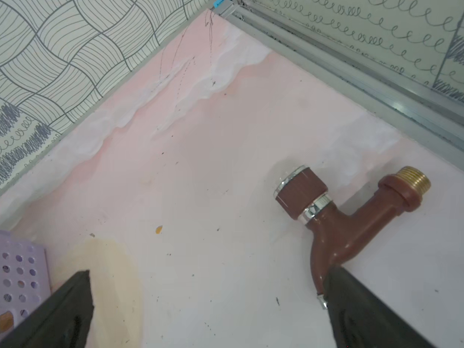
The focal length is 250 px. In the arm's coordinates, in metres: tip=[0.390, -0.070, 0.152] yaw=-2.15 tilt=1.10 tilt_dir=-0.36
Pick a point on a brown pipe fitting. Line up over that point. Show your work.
Brown pipe fitting: pixel (339, 226)
Going straight down, the gripper lands at: (276, 303)
Gap right in the picture ≈ 0.057 m
Gap up in the picture ≈ 0.042 m
Picture right, in the arm's axes = (cos(yaw), sin(yaw)) = (cos(-2.15), sin(-2.15)) = (-0.547, -0.837)
Picture up, in the arm's axes = (-sin(yaw), cos(yaw)) = (0.837, -0.547)
Move = gap right × picture right + gap up × picture up = 0.057 × (-0.547, -0.837) + 0.042 × (0.837, -0.547) = (0.004, -0.071) m
Target = tip + move = (0.390, -0.070) + (0.004, -0.071) = (0.394, -0.141) m
Length of the move = √(0.004² + (-0.071)²) = 0.071 m
Already lined up (within 0.02 m)? 0.071 ≥ 0.02, so no
